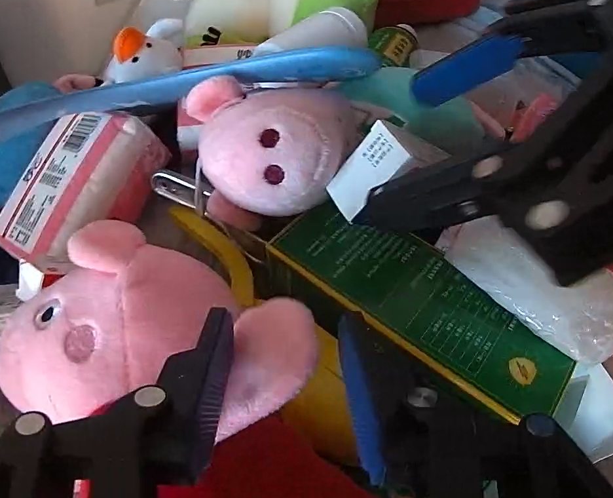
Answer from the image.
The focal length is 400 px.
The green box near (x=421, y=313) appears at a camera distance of 16.6 cm.
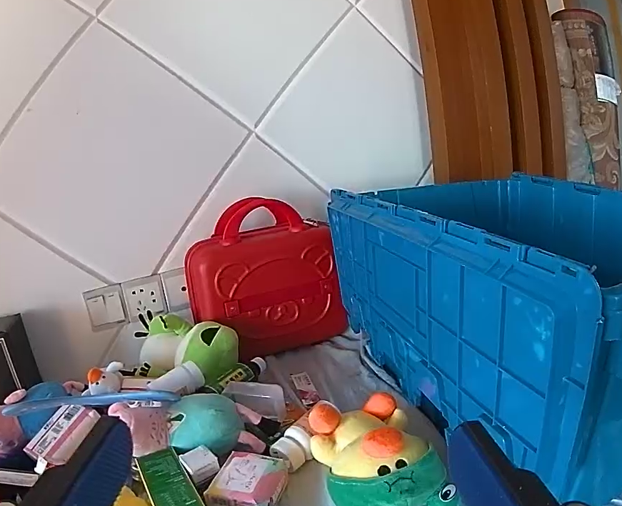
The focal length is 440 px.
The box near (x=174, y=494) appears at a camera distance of 40.5 cm.
